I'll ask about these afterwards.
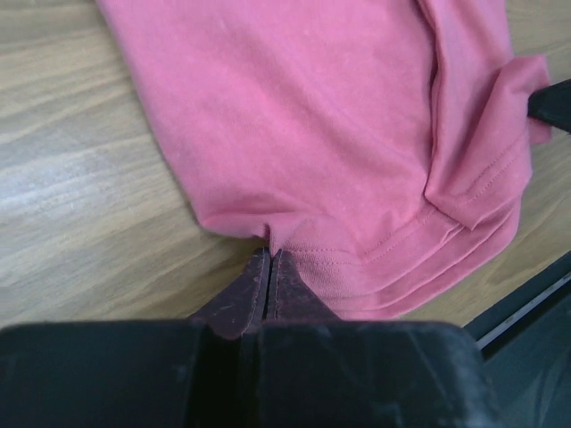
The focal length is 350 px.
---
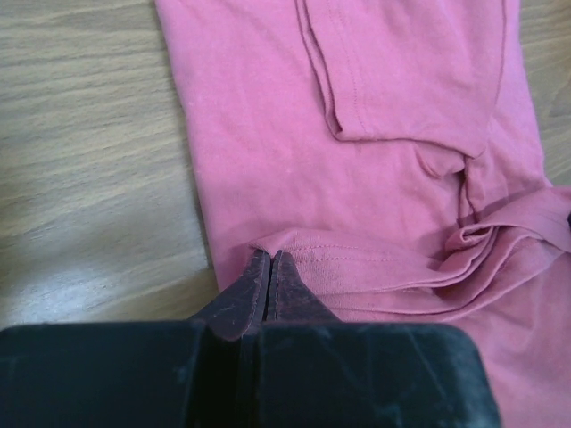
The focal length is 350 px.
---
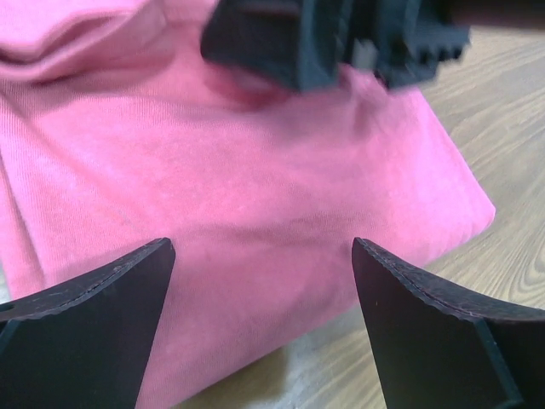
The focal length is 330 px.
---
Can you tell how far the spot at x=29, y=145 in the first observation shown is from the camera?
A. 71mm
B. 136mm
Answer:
B
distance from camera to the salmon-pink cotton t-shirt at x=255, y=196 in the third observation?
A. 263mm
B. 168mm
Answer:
B
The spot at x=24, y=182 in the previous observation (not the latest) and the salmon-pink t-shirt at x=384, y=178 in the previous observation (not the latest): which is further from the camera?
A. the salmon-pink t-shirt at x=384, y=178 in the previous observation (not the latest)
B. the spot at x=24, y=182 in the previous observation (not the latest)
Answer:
A
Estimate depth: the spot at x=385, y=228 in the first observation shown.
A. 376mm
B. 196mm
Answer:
B
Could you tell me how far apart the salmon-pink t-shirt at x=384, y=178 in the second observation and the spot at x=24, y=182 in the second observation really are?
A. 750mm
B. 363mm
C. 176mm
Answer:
C
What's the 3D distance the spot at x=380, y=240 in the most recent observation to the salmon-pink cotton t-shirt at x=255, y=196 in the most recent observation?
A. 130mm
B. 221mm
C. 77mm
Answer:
C
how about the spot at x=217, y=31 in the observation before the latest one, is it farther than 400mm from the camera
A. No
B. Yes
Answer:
A
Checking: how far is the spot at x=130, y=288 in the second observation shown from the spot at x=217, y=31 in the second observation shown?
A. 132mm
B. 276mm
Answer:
A
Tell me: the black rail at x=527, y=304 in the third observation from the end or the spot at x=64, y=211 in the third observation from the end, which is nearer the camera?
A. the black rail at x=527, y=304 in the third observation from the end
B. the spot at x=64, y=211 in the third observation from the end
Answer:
B
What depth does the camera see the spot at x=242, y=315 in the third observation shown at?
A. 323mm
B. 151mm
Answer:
B
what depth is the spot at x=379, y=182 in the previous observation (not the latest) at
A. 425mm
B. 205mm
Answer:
B
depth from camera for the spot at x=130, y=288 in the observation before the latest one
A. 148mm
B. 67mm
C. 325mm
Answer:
A
